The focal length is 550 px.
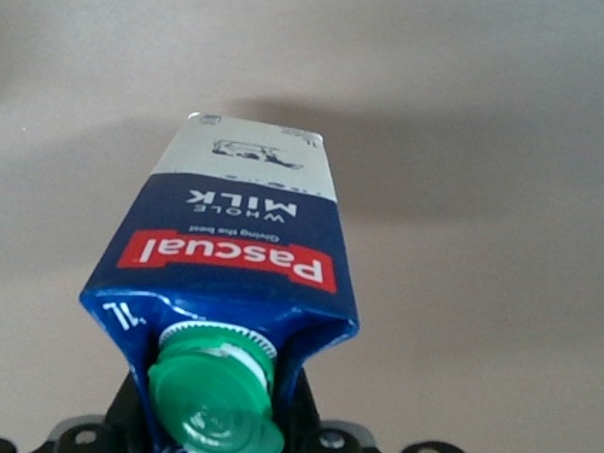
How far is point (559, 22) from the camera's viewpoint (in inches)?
14.46

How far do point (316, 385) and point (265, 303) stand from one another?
360 millimetres

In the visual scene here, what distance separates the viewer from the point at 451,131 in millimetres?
389

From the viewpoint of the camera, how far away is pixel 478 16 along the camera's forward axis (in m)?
0.363

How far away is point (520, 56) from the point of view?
0.373 metres

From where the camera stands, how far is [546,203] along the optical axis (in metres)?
0.411

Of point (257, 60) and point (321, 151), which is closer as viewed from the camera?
point (321, 151)

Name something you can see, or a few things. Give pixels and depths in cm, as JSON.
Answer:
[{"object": "carton", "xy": [236, 250], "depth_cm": 13.1}]

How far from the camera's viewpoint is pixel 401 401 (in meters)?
0.466

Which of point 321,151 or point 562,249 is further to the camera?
point 562,249

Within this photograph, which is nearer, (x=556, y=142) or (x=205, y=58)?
(x=205, y=58)

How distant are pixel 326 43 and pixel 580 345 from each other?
0.309 metres

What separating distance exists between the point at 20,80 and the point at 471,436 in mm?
452

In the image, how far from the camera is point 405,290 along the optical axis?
0.430m

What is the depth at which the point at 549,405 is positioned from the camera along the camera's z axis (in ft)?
1.555

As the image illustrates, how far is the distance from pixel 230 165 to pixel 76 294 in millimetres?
294

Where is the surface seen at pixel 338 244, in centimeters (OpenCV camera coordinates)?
(0.9, 0.5, 14.4)

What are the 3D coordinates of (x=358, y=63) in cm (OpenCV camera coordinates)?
(3.7, -11.0, 36.9)
